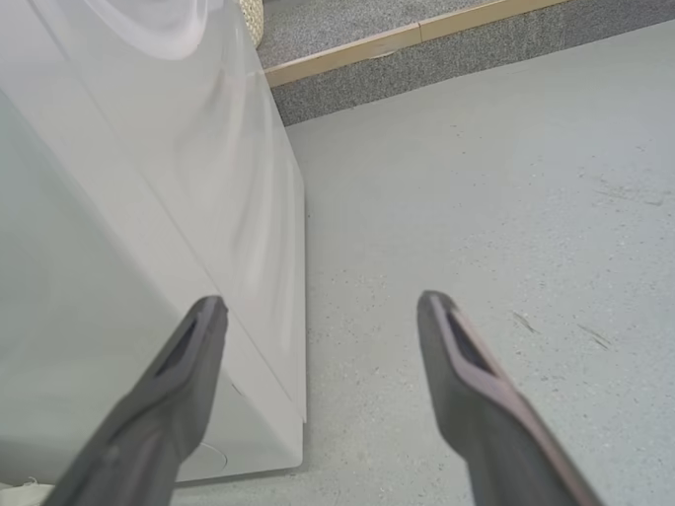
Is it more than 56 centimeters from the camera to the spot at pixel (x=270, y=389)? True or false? false
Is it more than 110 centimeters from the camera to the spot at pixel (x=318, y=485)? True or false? false
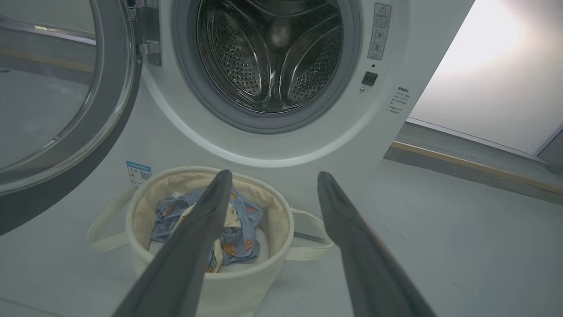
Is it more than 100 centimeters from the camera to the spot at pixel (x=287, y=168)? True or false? false
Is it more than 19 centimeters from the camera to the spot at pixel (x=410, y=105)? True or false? true
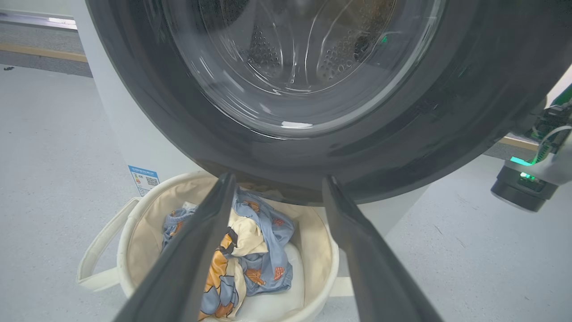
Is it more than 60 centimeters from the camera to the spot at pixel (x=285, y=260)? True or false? false
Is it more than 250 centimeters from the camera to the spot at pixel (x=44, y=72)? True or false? false
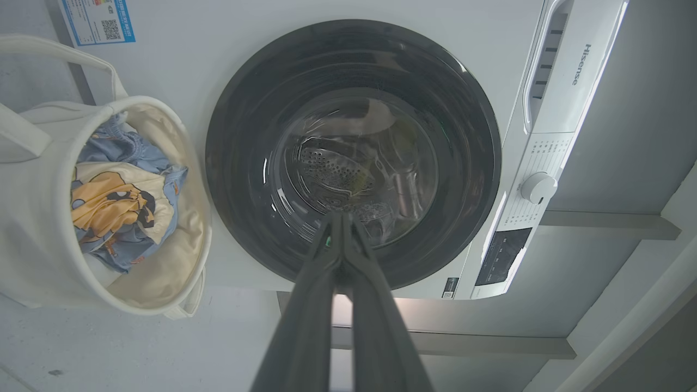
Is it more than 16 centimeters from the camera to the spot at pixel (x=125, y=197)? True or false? true
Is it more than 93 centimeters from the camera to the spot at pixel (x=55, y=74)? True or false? false
